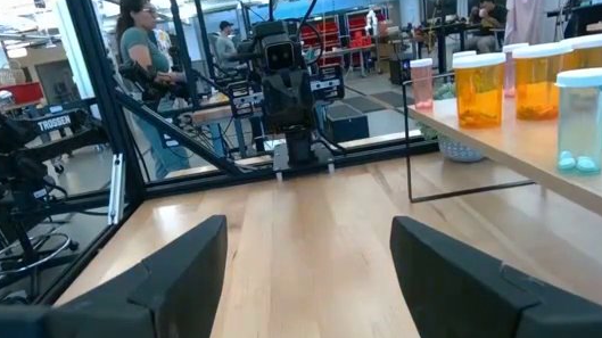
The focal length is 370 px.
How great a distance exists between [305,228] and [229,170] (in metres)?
0.28

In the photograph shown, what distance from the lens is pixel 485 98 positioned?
0.36m

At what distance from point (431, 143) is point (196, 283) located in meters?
0.76

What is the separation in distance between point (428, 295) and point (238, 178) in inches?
27.54

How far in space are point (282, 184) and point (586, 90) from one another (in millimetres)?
549

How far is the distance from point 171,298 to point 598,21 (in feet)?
17.04

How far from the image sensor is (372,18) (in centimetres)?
479.6

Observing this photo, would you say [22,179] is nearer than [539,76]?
No

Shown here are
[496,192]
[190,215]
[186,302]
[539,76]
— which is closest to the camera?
[186,302]

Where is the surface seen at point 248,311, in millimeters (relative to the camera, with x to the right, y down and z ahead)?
(-55, 148, 379)

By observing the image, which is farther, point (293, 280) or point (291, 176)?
point (291, 176)

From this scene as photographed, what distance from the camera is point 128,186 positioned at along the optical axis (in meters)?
0.75

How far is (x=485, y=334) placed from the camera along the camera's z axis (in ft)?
0.22

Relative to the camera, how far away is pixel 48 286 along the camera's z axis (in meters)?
0.49

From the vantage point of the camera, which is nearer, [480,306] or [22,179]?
[480,306]

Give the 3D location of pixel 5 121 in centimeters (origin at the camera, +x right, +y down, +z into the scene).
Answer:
(-61.7, -10.0, 72.4)

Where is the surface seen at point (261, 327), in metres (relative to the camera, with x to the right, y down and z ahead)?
(-0.039, 0.153, 0.353)

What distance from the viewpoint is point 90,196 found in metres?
0.78

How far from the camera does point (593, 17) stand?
3.96 metres

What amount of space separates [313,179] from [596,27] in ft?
13.88

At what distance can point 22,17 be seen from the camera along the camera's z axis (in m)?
3.81

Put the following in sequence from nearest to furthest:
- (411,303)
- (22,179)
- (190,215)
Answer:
(411,303)
(190,215)
(22,179)

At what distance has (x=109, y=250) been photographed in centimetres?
56.8
